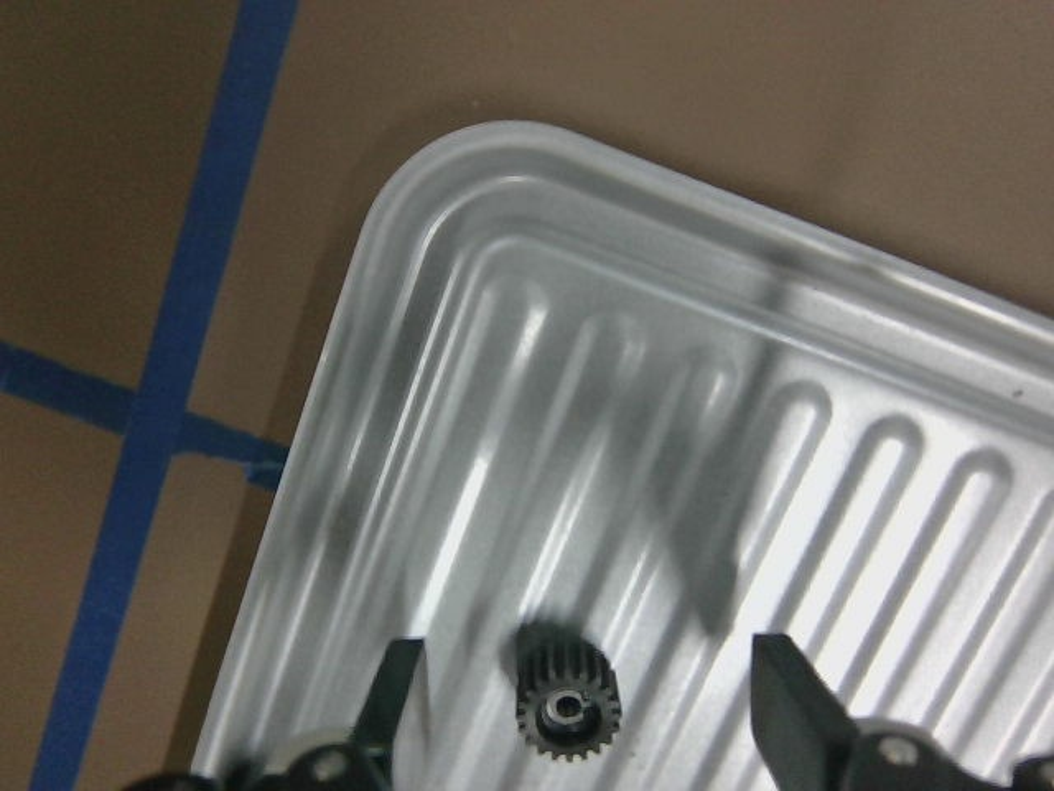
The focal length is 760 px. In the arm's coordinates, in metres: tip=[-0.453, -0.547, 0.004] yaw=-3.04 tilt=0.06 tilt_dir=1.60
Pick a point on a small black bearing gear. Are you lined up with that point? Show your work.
Small black bearing gear: at (568, 709)
Spot straight below the gripper: (588, 676)
Error right in the image ≈ -0.004 m
Error up in the image ≈ -0.005 m
Image right, in the arm's axes = (cos(yaw), sin(yaw)) = (cos(-3.04), sin(-3.04)) = (-0.995, -0.101)
Image up, in the arm's axes = (-sin(yaw), cos(yaw)) = (0.101, -0.995)
Move = error right * image right + error up * image up = -0.004 * (-0.995, -0.101) + (-0.005) * (0.101, -0.995) = (0.003, 0.005) m
Target = tip + move = (-0.453, -0.547) + (0.003, 0.005) = (-0.450, -0.542) m
Length of the move = sqrt(0.003^2 + 0.005^2) = 0.006 m
Lined up (within 0.02 m)? 0.006 < 0.02, so yes
